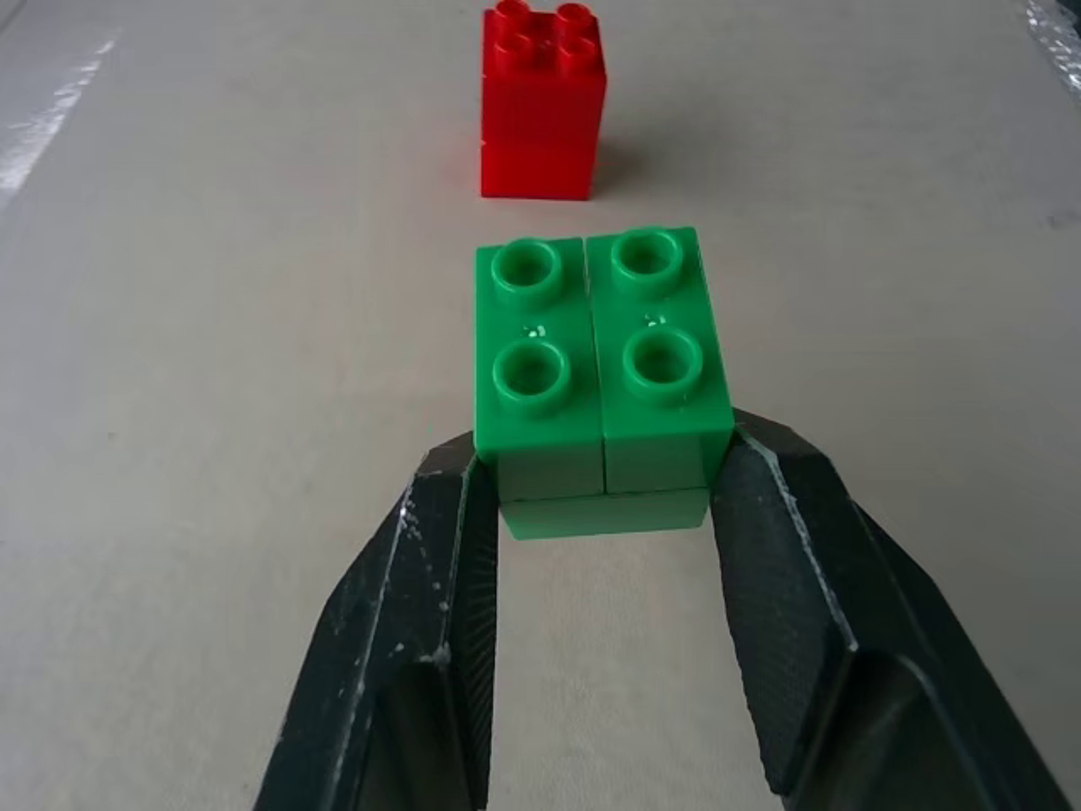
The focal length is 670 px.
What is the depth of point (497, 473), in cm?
9.2
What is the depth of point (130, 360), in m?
0.144
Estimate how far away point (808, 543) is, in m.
0.064
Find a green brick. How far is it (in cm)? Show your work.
Pixel: (534, 367)
Edge pixels: (526, 240), (542, 498)
Apparent span = √((542 - 526)² + (498 - 240)²) = 258 px
Physical span ≈ 3.8 cm
Distance = focal length · physical span / apparent span = 670 · 3.8 / 258 = 9.9 cm
